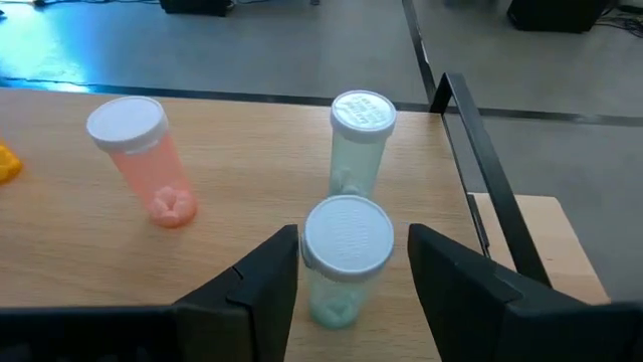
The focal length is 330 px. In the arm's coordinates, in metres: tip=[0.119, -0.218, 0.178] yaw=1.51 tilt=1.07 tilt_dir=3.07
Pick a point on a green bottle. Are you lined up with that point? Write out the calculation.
Green bottle: pixel (342, 263)
Spot straight below the gripper: (359, 236)
Offset right in the image ≈ -0.008 m
Offset up in the image ≈ -0.017 m
Image right, in the arm's axes = (cos(yaw), sin(yaw)) = (cos(1.51), sin(1.51)) = (0.061, 0.998)
Image up, in the arm's axes = (-sin(yaw), cos(yaw)) = (-0.998, 0.061)
Move = offset right · image right + offset up · image up = -0.008 · (0.061, 0.998) + (-0.017) · (-0.998, 0.061) = (0.016, -0.009) m
New position = tip + move = (0.119, -0.218) + (0.016, -0.009) = (0.135, -0.227) m
Distance to move = √(0.016² + (-0.009)²) = 0.018 m
Lined up (within 0.02 m)? 0.018 < 0.02, so yes
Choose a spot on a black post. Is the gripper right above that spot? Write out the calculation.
Black post: pixel (495, 175)
Spot straight below the gripper: (359, 236)
Offset right in the image ≈ 0.068 m
Offset up in the image ≈ 0.045 m
Image right, in the arm's axes = (cos(yaw), sin(yaw)) = (cos(1.51), sin(1.51)) = (0.061, 0.998)
Image up, in the arm's axes = (-sin(yaw), cos(yaw)) = (-0.998, 0.061)
Move = offset right · image right + offset up · image up = 0.068 · (0.061, 0.998) + 0.045 · (-0.998, 0.061) = (-0.041, 0.071) m
New position = tip + move = (0.119, -0.218) + (-0.041, 0.071) = (0.078, -0.147) m
Distance to move = √((-0.041)² + 0.071²) = 0.082 m
Lined up (within 0.02 m)? 0.082 ≥ 0.02, so no
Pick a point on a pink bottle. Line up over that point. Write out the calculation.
Pink bottle: pixel (141, 160)
Spot straight below the gripper: (359, 236)
Offset right in the image ≈ -0.082 m
Offset up in the image ≈ 0.029 m
Image right, in the arm's axes = (cos(yaw), sin(yaw)) = (cos(1.51), sin(1.51)) = (0.061, 0.998)
Image up, in the arm's axes = (-sin(yaw), cos(yaw)) = (-0.998, 0.061)
Move = offset right · image right + offset up · image up = -0.082 · (0.061, 0.998) + 0.029 · (-0.998, 0.061) = (-0.034, -0.080) m
New position = tip + move = (0.119, -0.218) + (-0.034, -0.080) = (0.085, -0.298) m
Distance to move = √((-0.034)² + (-0.080)²) = 0.087 m
Lined up before the move (within 0.02 m)? 0.087 ≥ 0.02, so no
